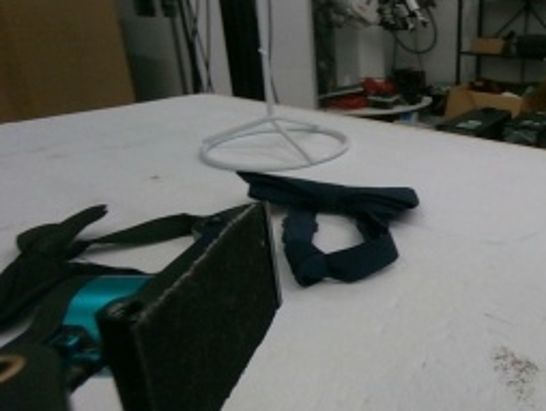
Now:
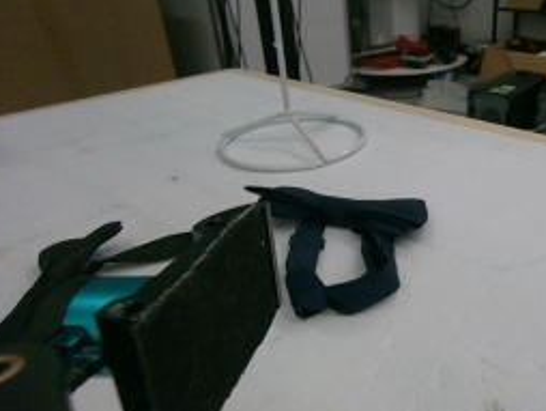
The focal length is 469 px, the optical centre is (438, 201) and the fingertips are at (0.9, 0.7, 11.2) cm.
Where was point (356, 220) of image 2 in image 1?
[349, 203]
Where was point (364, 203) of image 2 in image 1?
[356, 189]
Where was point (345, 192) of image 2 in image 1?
[336, 181]
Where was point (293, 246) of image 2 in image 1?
[287, 226]
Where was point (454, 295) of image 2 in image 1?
[452, 265]
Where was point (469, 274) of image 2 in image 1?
[464, 248]
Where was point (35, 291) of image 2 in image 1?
[16, 268]
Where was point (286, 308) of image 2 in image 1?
[287, 278]
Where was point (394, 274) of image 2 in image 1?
[392, 246]
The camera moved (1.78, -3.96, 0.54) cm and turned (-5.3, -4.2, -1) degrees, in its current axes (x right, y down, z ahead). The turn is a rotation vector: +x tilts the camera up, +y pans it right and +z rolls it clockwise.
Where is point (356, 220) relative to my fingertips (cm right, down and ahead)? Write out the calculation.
Same point in image 1: (349, 203)
Lens distortion: small
Without the rotation = (349, 203) rotated by (5.3, 4.2, 1) degrees = (384, 158)
Parallax in y = 158 - 220 = -62 px
Pixels from centre = 158 - 201 = -43 px
Depth = (focal length * move down - pixels from centre * move ahead) / parallax = (469 * (-3.96) - (-43) * 0.54) / (-62) = (-1857.24 - (-23.22)) / (-62) = -1834.02 / (-62) = 29.6 cm
Right of the camera = (x - centre x) * depth / focal length = (356 - 438) * 29.6 / 469 = -5.2 cm
Down from the camera = (y - centre y) * depth / focal length = (220 - 201) * 29.6 / 469 = 1.2 cm
Offset = (right, down, depth) - fingertips = (-5.2, 1.2, 29.6) - (0.9, 0.7, 11.2) = (-6.1, 0.5, 18.4) cm
Is that point where the fingertips would close? no
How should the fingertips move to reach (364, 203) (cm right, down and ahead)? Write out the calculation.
Same point in image 1: (356, 189)
Lens distortion: small
Without the rotation = (356, 189) rotated by (5.3, 4.2, 1) degrees = (391, 145)
Parallax in y = 145 - 203 = -58 px
Pixels from centre = 145 - 201 = -56 px
Depth = (focal length * move down - pixels from centre * move ahead) / parallax = (469 * (-3.96) - (-56) * 0.54) / (-58) = (-1857.24 - (-30.24)) / (-58) = -1827 / (-58) = 31.5 cm
Right of the camera = (x - centre x) * depth / focal length = (364 - 438) * 31.5 / 469 = -5.0 cm
Down from the camera = (y - centre y) * depth / focal length = (203 - 201) * 31.5 / 469 = 0.1 cm
Offset = (right, down, depth) - fingertips = (-5.0, 0.1, 31.5) - (0.9, 0.7, 11.2) = (-5.9, -0.6, 20.3) cm
Is that point where the fingertips would close? no
